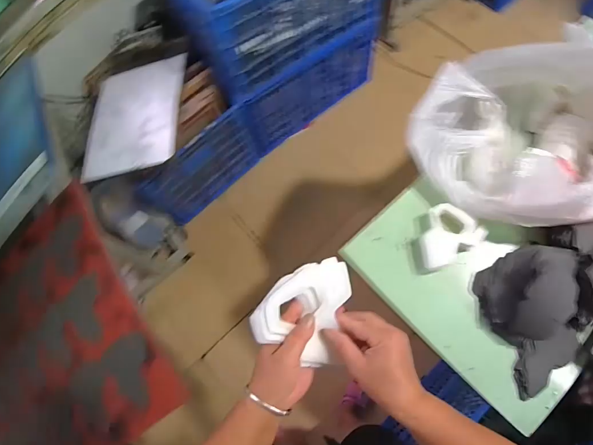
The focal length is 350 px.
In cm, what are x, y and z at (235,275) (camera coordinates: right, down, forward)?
(-25.1, 21.6, 141.0)

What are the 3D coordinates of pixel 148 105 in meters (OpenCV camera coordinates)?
(-0.520, -0.390, 1.086)

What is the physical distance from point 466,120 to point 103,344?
0.831 m

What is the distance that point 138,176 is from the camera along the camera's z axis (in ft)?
3.644

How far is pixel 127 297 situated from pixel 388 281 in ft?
1.502

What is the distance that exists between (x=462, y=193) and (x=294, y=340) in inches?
15.63

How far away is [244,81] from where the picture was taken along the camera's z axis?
43.75 inches

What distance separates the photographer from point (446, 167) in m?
0.585

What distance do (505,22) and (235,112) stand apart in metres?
1.936

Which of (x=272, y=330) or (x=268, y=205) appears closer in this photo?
(x=272, y=330)

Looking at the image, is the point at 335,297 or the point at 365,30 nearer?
the point at 335,297

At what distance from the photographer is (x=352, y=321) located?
0.380m

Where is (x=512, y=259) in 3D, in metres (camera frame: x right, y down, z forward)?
(0.379, 0.071, 0.534)

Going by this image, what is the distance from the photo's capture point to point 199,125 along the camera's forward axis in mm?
1118

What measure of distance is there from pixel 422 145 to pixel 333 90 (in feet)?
3.210

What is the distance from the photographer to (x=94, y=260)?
598 mm

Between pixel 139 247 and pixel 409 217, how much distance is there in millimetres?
1134

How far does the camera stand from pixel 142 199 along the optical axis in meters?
1.202

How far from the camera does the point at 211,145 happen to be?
4.110 ft

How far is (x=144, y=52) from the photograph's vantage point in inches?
43.56
